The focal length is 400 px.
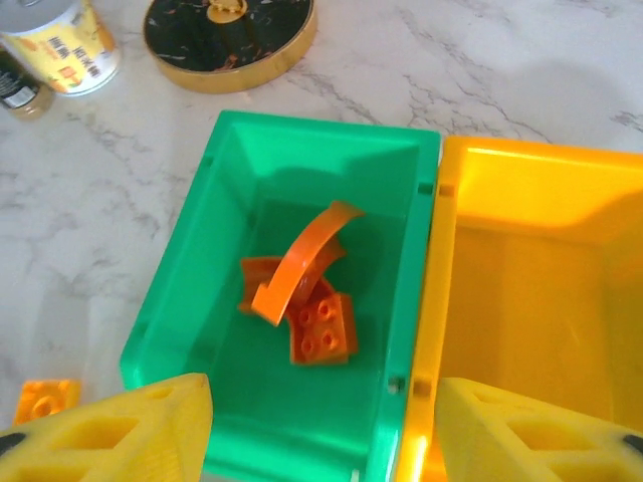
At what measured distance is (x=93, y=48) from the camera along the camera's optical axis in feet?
1.075

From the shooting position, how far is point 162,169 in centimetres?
30.6

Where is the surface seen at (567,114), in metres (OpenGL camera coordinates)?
(0.178, 0.094, -0.284)

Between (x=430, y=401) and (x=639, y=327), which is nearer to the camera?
(x=430, y=401)

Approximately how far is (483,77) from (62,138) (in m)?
0.348

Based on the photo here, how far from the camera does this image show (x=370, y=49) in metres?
0.331

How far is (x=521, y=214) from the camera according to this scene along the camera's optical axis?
0.752 ft

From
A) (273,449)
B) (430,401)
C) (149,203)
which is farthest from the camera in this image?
(149,203)

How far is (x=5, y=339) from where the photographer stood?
26.3cm

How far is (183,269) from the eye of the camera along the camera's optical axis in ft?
0.619

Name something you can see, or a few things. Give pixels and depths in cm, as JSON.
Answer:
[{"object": "yellow-orange bin", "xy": [532, 261], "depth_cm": 24.1}]

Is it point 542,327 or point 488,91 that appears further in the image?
point 488,91

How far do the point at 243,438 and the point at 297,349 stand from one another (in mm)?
54

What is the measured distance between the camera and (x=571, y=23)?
318 mm

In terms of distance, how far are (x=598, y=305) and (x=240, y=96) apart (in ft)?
0.964

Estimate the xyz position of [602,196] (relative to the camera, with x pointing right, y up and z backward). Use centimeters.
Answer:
(14.2, 2.4, -19.7)

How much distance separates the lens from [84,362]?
25.1 cm

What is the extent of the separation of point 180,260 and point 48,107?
0.269m
